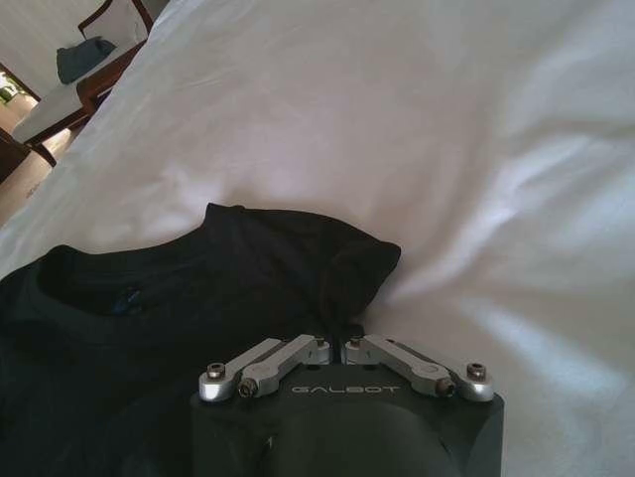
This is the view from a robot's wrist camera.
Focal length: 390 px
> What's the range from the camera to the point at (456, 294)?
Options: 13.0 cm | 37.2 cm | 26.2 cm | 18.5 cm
18.5 cm
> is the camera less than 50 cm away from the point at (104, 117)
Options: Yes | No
No
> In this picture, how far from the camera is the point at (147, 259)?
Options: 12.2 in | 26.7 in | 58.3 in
12.2 in
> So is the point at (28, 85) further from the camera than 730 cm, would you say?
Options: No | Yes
No
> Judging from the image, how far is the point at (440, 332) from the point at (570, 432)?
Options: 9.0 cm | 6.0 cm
6.0 cm
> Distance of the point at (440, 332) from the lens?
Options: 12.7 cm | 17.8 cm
17.8 cm
